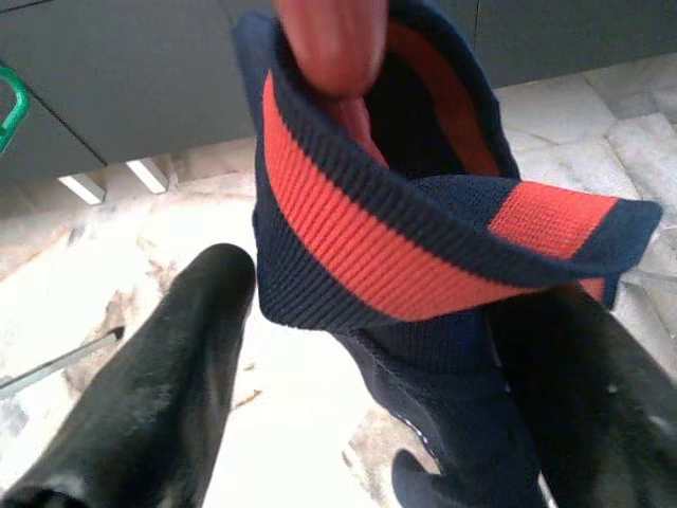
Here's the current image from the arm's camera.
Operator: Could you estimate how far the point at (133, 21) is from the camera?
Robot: 22.3 inches
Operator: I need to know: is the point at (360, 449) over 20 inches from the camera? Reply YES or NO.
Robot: YES
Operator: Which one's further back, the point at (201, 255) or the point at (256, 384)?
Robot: The point at (256, 384)
